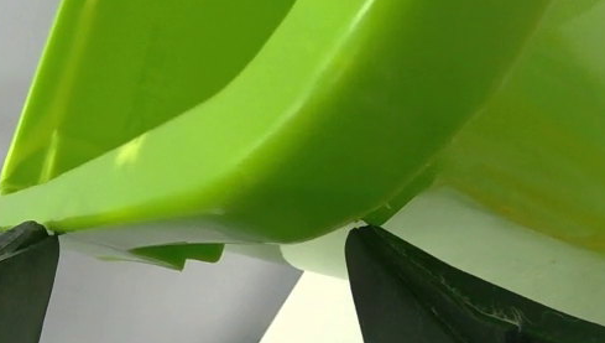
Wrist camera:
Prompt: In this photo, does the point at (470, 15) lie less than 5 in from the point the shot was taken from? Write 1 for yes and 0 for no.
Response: 1

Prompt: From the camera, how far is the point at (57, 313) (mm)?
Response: About 578 mm

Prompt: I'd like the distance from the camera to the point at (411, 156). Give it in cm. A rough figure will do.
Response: About 9 cm

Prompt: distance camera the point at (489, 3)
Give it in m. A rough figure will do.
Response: About 0.07 m

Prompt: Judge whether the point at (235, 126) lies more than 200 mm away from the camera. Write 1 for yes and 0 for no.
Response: 0

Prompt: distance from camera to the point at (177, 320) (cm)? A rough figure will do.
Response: About 66 cm

